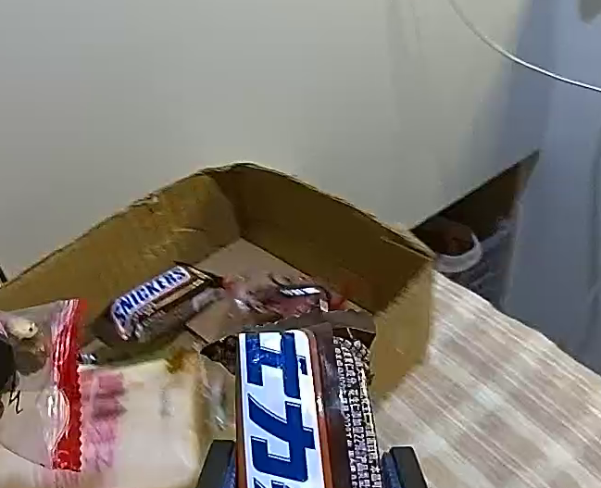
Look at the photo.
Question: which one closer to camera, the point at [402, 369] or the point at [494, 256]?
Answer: The point at [402, 369]

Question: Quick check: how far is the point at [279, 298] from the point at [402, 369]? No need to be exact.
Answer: Approx. 7 cm

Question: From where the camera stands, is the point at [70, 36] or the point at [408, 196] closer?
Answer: The point at [70, 36]

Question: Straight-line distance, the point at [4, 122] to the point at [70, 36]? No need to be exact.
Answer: Approx. 6 cm

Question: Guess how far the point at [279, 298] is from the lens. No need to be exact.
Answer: Approx. 28 cm

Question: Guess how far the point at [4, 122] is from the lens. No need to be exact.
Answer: Approx. 29 cm

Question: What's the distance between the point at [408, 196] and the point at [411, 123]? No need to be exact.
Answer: Approx. 8 cm

